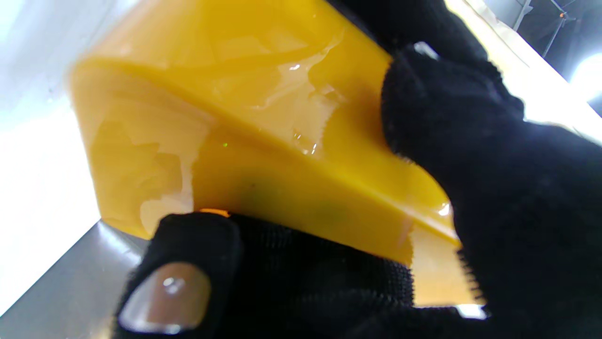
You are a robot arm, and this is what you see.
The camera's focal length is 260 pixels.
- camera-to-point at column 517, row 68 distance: 0.87 meters.
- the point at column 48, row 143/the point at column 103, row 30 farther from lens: The point at column 48, row 143.
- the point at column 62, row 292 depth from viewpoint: 0.43 meters.
